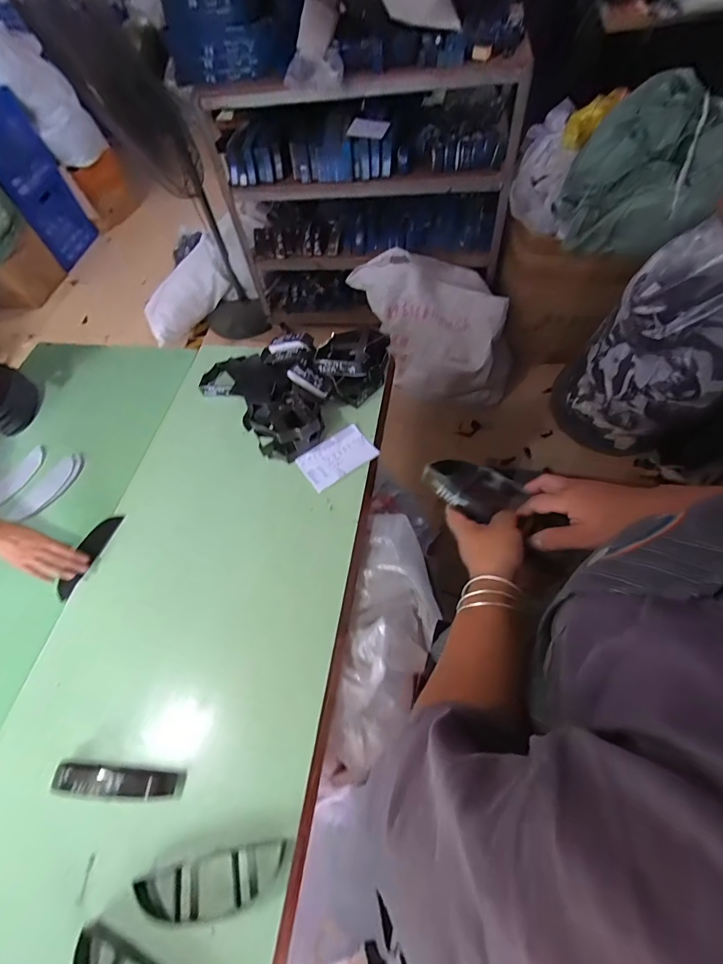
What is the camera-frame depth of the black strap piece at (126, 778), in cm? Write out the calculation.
Edge pixels: (53, 776), (183, 788)
True span across the line of sight ≈ 19.1 cm
Apparent span = √((183 - 53)² + (788 - 776)²) = 131 px
Focal length ≈ 420 px
Depth = focal length · true span / apparent span = 420 · 19.1 / 131 = 61.2 cm
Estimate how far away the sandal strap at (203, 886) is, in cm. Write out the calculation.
Edge pixels: (134, 894), (291, 850)
True span across the line of sight ≈ 21.9 cm
Apparent span = √((291 - 134)² + (894 - 850)²) = 163 px
Depth = focal length · true span / apparent span = 420 · 21.9 / 163 = 56.4 cm
